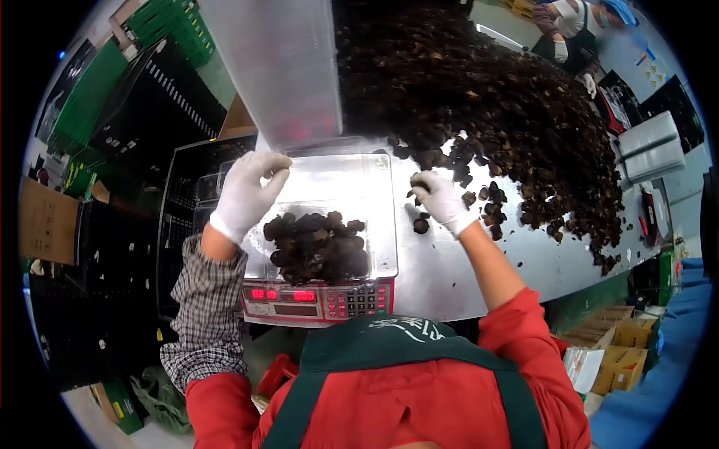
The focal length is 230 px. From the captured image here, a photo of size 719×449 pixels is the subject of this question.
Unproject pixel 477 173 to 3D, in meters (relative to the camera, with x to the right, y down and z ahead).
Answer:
(0.276, -0.133, 0.523)

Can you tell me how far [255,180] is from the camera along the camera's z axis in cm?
23.4

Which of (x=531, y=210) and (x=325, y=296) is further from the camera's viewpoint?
(x=531, y=210)

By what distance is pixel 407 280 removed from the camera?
17.97 inches

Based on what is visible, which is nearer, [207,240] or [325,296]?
[207,240]

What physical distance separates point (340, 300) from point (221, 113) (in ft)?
5.168

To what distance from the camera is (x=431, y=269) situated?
46.5 centimetres

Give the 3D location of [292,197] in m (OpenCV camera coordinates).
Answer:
(-0.132, -0.051, 0.384)

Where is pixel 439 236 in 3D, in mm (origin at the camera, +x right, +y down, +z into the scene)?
(158, 22, 488)

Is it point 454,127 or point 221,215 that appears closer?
point 221,215

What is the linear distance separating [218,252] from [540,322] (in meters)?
0.424

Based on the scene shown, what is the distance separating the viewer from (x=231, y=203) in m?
0.219

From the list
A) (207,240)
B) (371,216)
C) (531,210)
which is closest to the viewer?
(207,240)

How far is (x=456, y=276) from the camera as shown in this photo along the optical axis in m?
0.467

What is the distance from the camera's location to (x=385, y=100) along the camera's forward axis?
1.582ft

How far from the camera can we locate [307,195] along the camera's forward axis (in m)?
0.387

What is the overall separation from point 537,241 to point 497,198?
0.180 m

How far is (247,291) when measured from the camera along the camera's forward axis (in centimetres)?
38.4

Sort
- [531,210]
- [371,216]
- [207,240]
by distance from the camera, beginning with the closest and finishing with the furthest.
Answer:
1. [207,240]
2. [371,216]
3. [531,210]

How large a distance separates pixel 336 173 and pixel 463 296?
0.369m

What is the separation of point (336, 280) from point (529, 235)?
49.9 cm

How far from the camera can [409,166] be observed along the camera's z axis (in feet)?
1.709

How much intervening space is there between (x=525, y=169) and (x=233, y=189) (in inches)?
25.49
